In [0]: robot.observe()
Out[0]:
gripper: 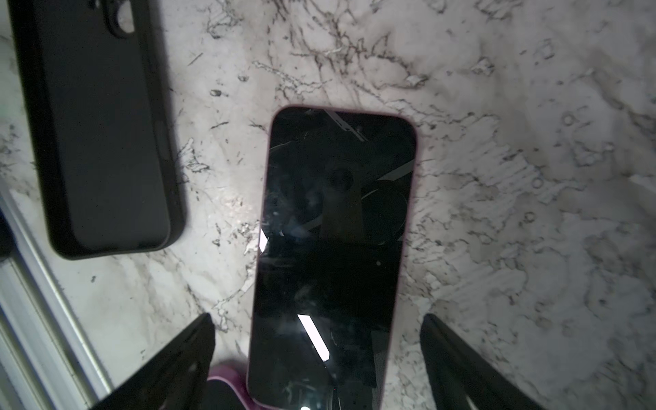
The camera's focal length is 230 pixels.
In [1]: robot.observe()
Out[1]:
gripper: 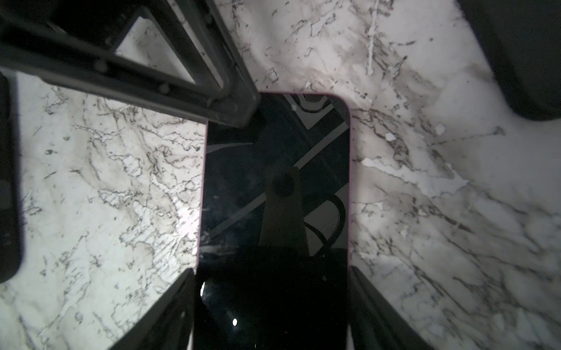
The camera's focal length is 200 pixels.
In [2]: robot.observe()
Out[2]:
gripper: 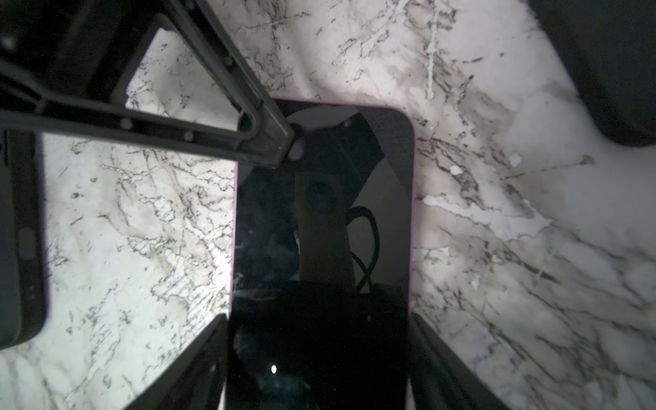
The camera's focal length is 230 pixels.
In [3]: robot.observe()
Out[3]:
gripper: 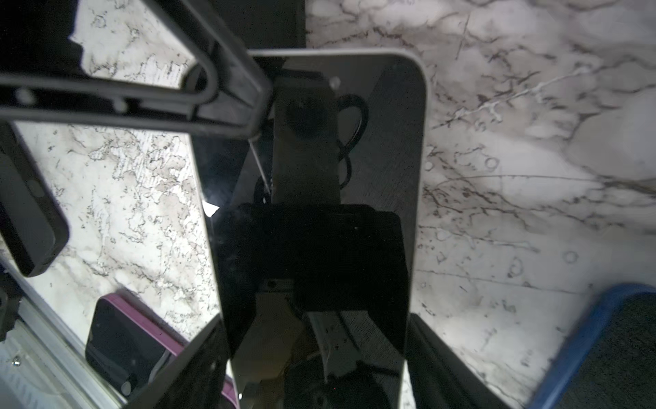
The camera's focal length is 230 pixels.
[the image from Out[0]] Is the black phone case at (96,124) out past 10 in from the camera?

no

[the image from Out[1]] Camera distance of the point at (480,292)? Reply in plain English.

Relative to the camera, the point at (480,292) sits at a depth of 3.5 in.

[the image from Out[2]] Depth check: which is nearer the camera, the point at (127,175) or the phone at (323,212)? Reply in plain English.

Measured from the camera, the closer of the point at (127,175) and the phone at (323,212) is the phone at (323,212).

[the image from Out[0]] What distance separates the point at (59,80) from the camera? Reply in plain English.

The scene depth at the point at (59,80) is 4.9 in.

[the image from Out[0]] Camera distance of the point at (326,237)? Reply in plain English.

From where the picture was taken, the point at (326,237) is about 4.7 in away.

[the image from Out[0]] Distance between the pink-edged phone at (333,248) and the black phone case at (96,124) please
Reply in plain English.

distance from the pink-edged phone at (333,248) to the black phone case at (96,124) is roughly 5.5 in

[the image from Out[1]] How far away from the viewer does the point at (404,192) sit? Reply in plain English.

The distance from the camera to the point at (404,192) is 3.9 in.

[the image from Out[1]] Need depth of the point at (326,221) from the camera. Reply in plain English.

The camera sees the point at (326,221) at a depth of 3.8 in.

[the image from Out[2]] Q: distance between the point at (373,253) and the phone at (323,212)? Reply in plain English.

distance from the point at (373,253) to the phone at (323,212) is roughly 1.0 in

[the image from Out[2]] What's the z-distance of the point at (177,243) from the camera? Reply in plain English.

The z-distance from the camera to the point at (177,243) is 5.0 in.

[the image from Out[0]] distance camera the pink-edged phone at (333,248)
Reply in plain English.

Looking through the camera, the pink-edged phone at (333,248) is about 4.7 in away.

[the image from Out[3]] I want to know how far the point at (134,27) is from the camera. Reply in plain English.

In camera coordinates, the point at (134,27) has a depth of 6.8 in.

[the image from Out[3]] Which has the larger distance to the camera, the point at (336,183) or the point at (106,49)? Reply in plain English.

Between the point at (336,183) and the point at (106,49), the one lying at greater depth is the point at (106,49).

